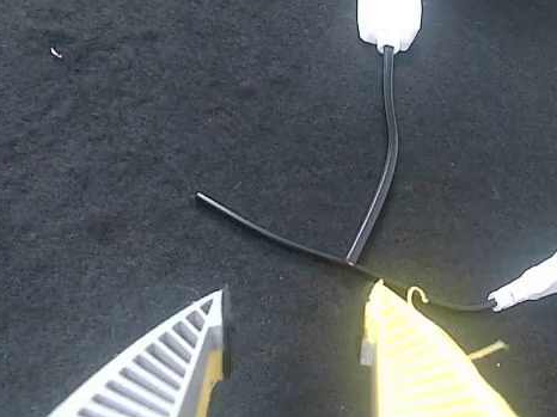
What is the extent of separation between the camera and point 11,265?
18.9cm

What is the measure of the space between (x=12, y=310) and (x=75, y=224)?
0.122ft

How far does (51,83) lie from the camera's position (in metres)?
0.234

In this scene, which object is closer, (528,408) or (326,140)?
(528,408)

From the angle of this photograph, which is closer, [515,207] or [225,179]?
[225,179]

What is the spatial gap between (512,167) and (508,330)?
89 mm

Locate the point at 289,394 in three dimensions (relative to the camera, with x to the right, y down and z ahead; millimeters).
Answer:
(4, 64, 186)

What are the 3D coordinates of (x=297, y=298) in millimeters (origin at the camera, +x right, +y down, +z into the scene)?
(7, 34, 206)

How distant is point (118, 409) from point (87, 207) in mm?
136

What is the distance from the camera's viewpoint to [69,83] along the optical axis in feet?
0.775

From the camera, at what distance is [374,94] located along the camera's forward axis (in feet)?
0.904

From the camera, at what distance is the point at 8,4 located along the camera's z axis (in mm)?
252

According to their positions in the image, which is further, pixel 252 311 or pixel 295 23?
pixel 295 23

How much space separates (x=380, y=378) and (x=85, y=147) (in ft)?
0.539

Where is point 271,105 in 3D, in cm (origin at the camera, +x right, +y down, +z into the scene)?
(-0.3, -4.8, 25.5)

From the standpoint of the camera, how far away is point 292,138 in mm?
248

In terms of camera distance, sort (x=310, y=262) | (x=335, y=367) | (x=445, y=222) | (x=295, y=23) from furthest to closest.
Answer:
(x=295, y=23), (x=445, y=222), (x=310, y=262), (x=335, y=367)

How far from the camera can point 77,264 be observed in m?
0.194

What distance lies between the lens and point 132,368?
0.092 metres

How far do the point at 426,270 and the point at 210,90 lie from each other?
0.411 feet

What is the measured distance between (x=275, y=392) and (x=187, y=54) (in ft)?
0.528

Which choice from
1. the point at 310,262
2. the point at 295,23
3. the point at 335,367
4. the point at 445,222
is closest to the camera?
the point at 335,367

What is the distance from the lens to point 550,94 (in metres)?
0.307
